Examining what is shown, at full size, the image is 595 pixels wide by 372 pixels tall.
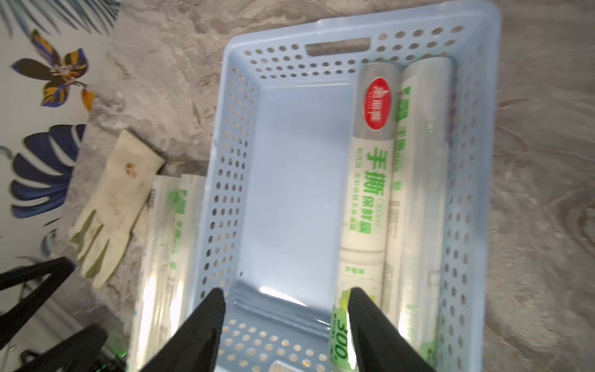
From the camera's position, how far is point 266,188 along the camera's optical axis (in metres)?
0.299

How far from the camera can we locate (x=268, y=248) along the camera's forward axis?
0.944ft

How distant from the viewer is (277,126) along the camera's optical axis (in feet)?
0.993

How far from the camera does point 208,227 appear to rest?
23.9cm

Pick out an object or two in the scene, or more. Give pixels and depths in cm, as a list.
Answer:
- basket (225,180): 26.1 cm

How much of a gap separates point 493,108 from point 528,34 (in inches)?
6.27

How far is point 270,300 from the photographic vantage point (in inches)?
10.93

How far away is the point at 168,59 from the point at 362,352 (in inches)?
18.78

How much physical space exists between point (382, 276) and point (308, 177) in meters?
0.136

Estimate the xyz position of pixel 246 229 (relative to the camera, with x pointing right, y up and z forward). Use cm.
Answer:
(-6.3, -6.2, 30.1)

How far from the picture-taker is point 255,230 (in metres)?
0.297

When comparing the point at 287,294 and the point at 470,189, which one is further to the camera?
the point at 287,294

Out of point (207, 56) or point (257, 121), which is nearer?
point (257, 121)

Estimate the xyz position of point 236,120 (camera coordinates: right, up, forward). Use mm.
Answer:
(-69, 76, 271)

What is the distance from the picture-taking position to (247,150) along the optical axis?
0.977 feet

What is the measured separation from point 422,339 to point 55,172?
0.725 m

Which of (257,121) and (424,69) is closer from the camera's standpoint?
(424,69)

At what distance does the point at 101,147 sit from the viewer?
41.2 centimetres
